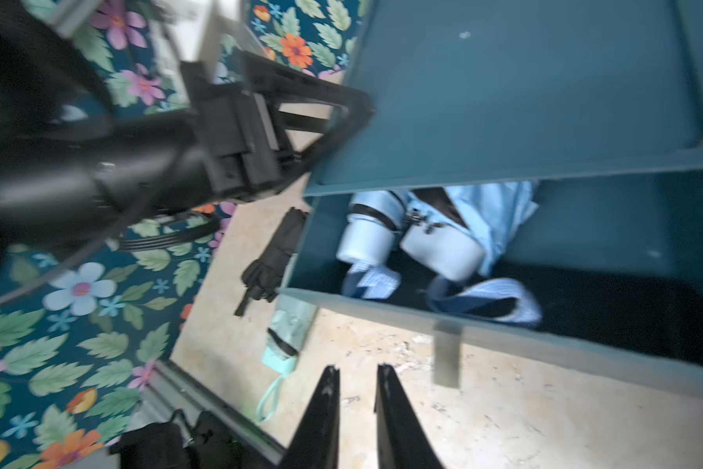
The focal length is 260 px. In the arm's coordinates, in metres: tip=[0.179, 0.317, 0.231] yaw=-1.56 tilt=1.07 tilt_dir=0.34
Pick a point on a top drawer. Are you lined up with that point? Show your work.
Top drawer: at (509, 89)
Spot straight below the gripper: (464, 388)
Offset right in the image ≈ 0.079 m
Offset up in the image ≈ 0.114 m
Image right, in the arm's axes = (cos(yaw), sin(yaw)) = (cos(-1.56), sin(-1.56)) = (0.011, -1.000)
Image up, in the arm's axes = (-sin(yaw), cos(yaw)) = (1.000, 0.011)
Move = offset right · image right + offset up · image up = 0.079 · (0.011, -1.000) + 0.114 · (1.000, 0.011) = (0.115, -0.078) m
Target = tip + move = (0.179, 0.317) + (0.115, -0.078) = (0.294, 0.239) m
Length of the move = √(0.115² + (-0.078)²) = 0.139 m
Lined up (within 0.02 m)? 0.139 ≥ 0.02, so no
